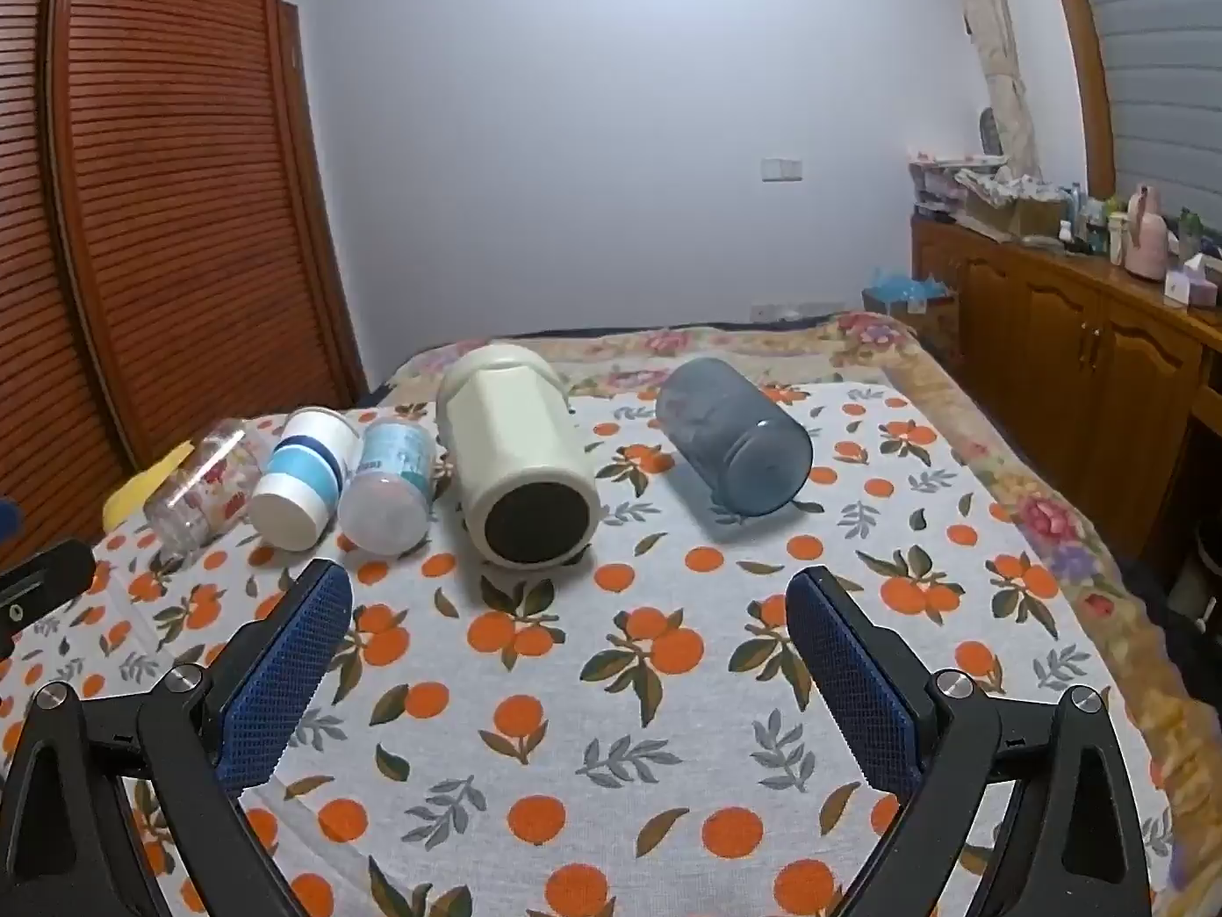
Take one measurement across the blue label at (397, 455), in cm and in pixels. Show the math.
Physical size ~ 4.4 cm
Edges: (363, 447), (431, 463)
Apparent size = sqrt((431 - 363)**2 + (463 - 447)**2) = 70 px
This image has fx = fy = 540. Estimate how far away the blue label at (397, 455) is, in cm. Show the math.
Distance from the camera = focal length * physical size / apparent size = 540 * 4.4 / 70 = 33.9 cm
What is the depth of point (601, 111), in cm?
189.9
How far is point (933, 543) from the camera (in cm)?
24.5
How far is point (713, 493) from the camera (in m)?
0.33
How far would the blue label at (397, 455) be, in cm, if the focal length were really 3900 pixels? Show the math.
Distance from the camera = focal length * physical size / apparent size = 3900 * 4.4 / 70 = 245.1 cm
